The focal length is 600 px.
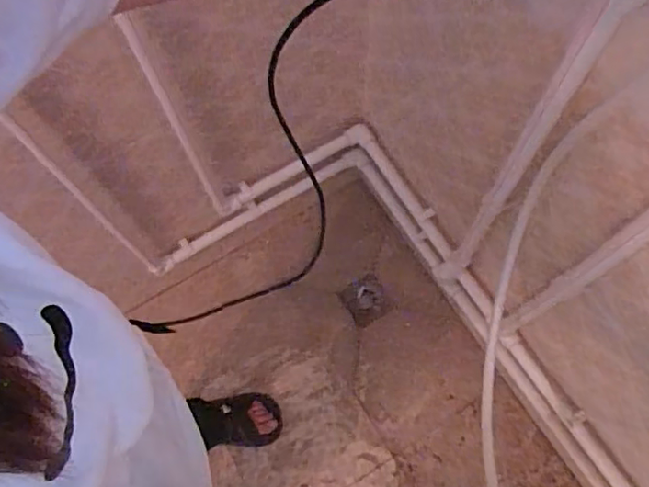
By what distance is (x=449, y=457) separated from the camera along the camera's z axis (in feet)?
4.313

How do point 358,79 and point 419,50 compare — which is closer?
point 419,50

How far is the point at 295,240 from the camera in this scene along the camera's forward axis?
4.884 ft

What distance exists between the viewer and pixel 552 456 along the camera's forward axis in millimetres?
1313

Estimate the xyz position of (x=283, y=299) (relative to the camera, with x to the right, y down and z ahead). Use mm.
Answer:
(-100, 136, 1462)

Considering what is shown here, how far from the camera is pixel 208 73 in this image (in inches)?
35.42

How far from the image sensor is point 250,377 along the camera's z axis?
1414mm

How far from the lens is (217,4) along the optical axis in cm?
76.1

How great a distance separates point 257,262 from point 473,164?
2.435 feet

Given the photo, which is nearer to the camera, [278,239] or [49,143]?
[49,143]

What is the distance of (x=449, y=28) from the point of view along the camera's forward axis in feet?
2.535

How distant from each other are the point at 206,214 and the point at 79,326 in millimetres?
956

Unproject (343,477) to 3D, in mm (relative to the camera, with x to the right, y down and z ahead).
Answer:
(42, 526, 1340)

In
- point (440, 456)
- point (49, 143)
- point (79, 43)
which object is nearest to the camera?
point (79, 43)

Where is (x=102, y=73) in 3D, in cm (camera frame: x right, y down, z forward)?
(-29.1, -22.3, 78.0)

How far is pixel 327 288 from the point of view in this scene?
4.828 ft

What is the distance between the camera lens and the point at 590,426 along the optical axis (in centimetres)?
101.8

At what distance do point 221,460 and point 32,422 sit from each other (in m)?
1.192

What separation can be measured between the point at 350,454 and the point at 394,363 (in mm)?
229

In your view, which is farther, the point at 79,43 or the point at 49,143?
the point at 49,143

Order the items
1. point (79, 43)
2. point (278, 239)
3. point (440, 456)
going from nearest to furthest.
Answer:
point (79, 43)
point (440, 456)
point (278, 239)

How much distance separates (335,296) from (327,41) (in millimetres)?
685

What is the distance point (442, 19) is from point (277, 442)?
99.4 cm
